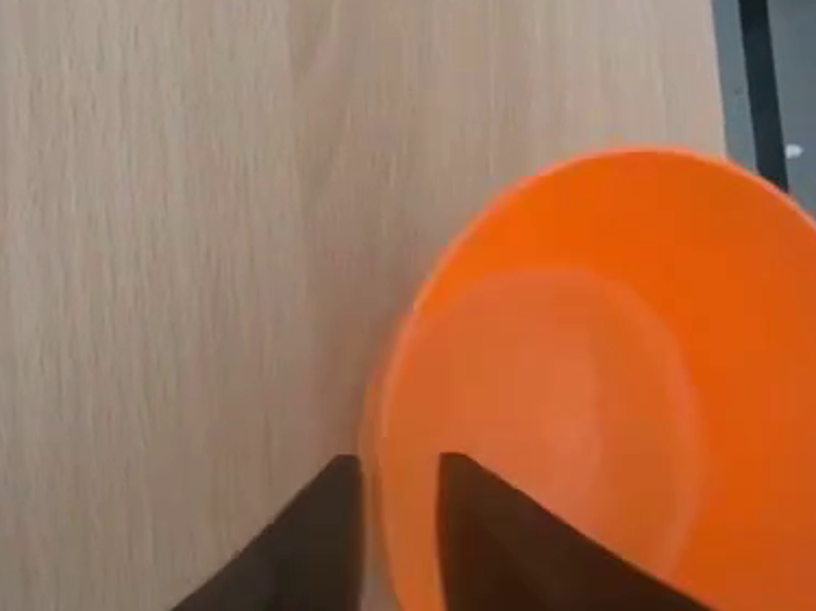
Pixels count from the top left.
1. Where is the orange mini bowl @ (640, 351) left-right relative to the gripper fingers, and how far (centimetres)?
6.1 cm to the right
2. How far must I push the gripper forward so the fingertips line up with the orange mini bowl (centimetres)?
6.3 cm
